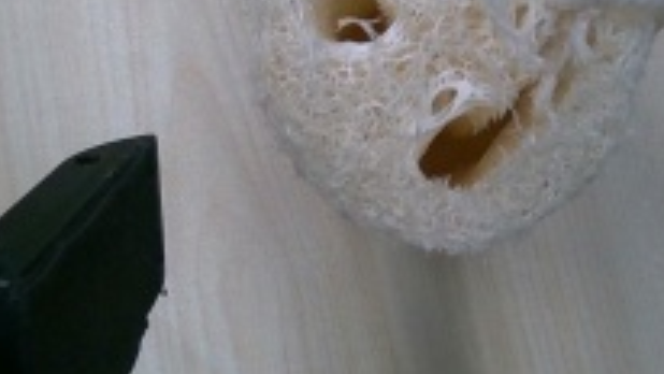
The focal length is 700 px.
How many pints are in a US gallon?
Eight pints
For pixel (359, 240) and pixel (459, 236), which is farther from the camera?
pixel (359, 240)
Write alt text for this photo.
A pale, fibrous loofah slice rests on a light wood-grain surface, with a dark gripper finger at the left.
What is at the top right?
It is a slice of natural loofah with a fibrous texture and several holes.
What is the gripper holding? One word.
Nothing
